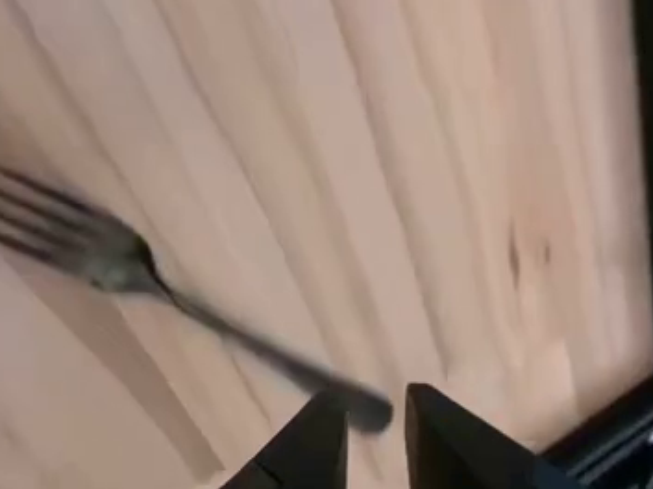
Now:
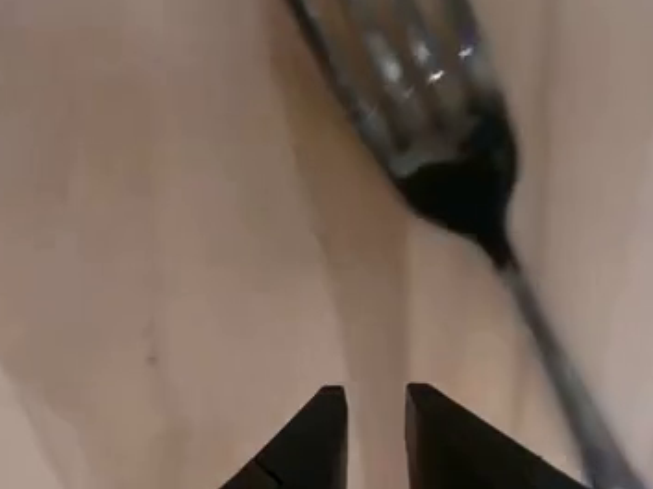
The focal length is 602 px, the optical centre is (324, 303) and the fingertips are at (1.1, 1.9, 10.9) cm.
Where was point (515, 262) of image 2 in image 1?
[181, 297]
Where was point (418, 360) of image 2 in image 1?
[167, 373]
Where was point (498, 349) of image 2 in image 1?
[205, 346]
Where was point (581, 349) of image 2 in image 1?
[249, 319]
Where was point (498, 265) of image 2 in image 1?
[175, 304]
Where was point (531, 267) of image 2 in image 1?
[192, 295]
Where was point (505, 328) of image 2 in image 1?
[201, 334]
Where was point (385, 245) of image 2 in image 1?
[111, 320]
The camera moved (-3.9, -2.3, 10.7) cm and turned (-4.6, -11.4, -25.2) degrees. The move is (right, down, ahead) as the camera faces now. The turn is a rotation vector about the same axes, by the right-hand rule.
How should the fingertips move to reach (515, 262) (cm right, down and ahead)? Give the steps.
Match in image 1: (181, 297)
Lens distortion: small
Corrected for the turn = (181, 297) rotated by (4.6, 11.4, 25.2) degrees = (325, 217)
Parallax in x = 325 − 515 = -190 px
Pixels from centre = 325 − 324 = 1 px
Depth = (focal length × move right − pixels from centre × move ahead) / parallax = (602 × (-3.9) − 1 × 10.7) / (-190) = (-2347.8 − 10.7) / (-190) = -2358.5 / (-190) = 12.4 cm
Right of the camera = (x − centre x) × depth / focal length = (515 − 324) × 12.4 / 602 = 3.9 cm
Down from the camera = (y − centre y) × depth / focal length = (262 − 303) × 12.4 / 602 = -0.8 cm
Offset = (right, down, depth) − fingertips = (3.9, -0.8, 12.4) − (1.1, 1.9, 10.9) = (2.8, -2.7, 1.5) cm
Is that point where the fingertips would close? no
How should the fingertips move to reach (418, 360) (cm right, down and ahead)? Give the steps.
Match in image 1: (167, 373)
Lens distortion: small
Corrected for the turn = (167, 373) rotated by (4.6, 11.4, 25.2) degrees = (283, 279)
Parallax in x = 283 − 418 = -135 px
Pixels from centre = 283 − 324 = -41 px
Depth = (focal length × move right − pixels from centre × move ahead) / parallax = (602 × (-3.9) − (-41) × 10.7) / (-135) = (-2347.8 − (-438.7)) / (-135) = -1909.1 / (-135) = 14.1 cm
Right of the camera = (x − centre x) × depth / focal length = (418 − 324) × 14.1 / 602 = 2.2 cm
Down from the camera = (y − centre y) × depth / focal length = (360 − 303) × 14.1 / 602 = 1.3 cm
Offset = (right, down, depth) − fingertips = (2.2, 1.3, 14.1) − (1.1, 1.9, 10.9) = (1.1, -0.6, 3.2) cm
Is that point where the fingertips would close? no
